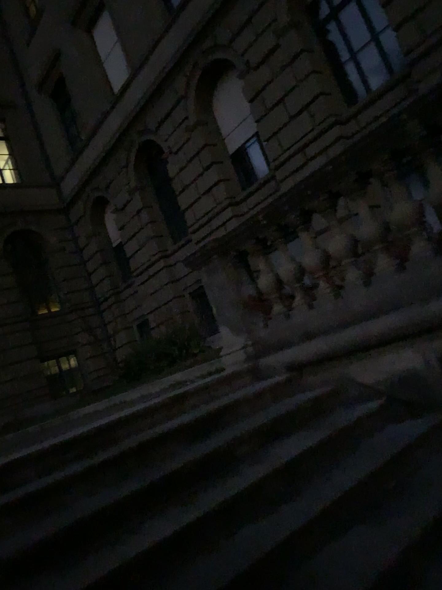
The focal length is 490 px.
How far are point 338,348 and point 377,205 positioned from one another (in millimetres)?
949

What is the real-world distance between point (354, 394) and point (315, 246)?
107 cm

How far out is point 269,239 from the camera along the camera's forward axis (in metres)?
3.85

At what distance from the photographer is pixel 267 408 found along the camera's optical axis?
3.08 m

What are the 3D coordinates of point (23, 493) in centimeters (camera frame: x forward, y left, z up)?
(227, 91, -95)

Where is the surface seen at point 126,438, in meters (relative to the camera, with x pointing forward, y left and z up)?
(2.81, 0.54, -0.86)

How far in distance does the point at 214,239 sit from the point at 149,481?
2.23 metres

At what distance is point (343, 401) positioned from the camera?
10.2ft

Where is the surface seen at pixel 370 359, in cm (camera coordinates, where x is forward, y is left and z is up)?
(311, -96, -45)

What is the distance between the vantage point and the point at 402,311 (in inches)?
114

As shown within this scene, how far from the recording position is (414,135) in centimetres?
279

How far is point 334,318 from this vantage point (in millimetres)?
3443

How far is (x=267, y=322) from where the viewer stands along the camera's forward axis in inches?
156

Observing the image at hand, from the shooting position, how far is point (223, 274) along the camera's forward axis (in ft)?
13.8

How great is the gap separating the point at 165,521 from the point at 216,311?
238 cm

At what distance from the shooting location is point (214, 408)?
3105mm
